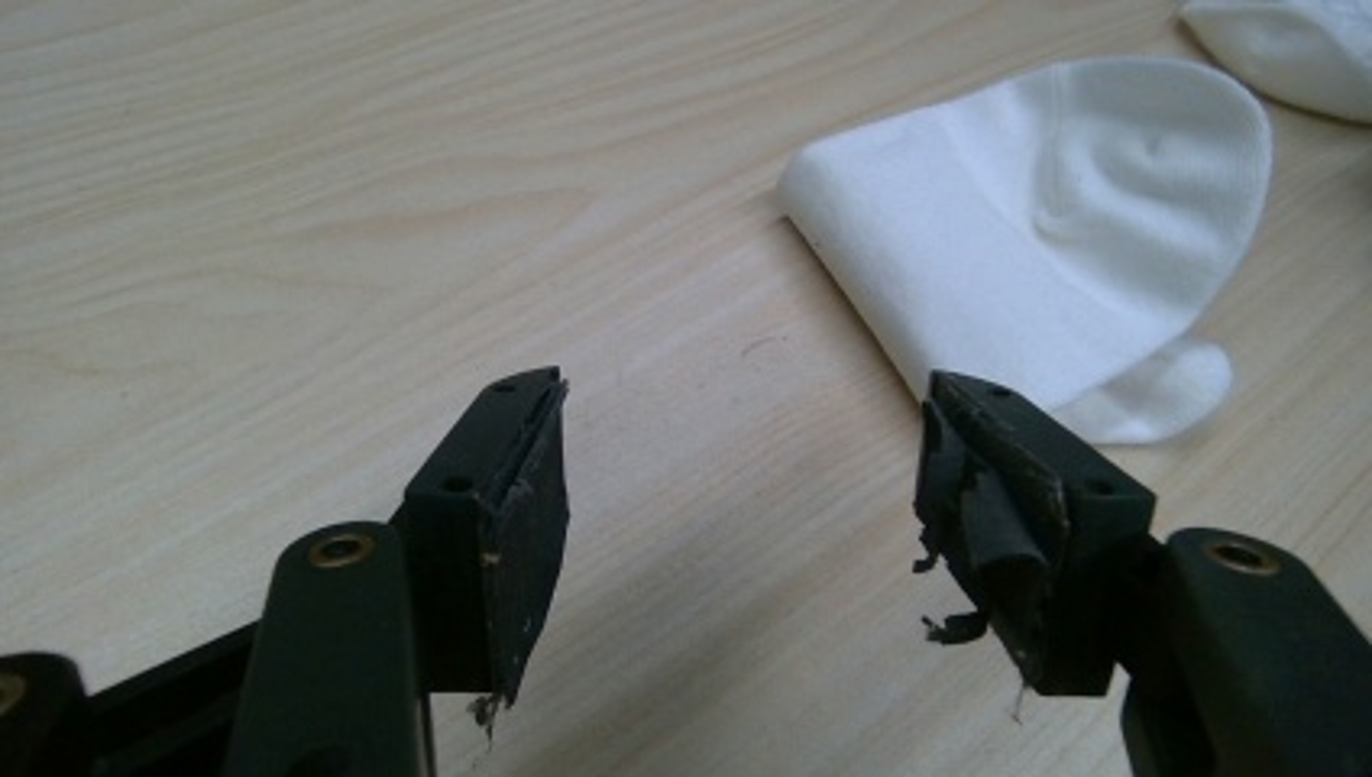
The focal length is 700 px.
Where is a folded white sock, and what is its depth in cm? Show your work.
Location: (1050, 244)
Opposite edges: (782, 180), (1236, 269)
Size in pixels = √((1236 - 782)² + (269 - 180)²) = 463 px
Real size ≈ 9.8 cm
Distance = focal length × real size / size in pixels = 700 × 9.8 / 463 = 14.8 cm
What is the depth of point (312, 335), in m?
0.145
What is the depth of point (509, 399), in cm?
9.0
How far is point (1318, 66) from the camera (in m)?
0.221
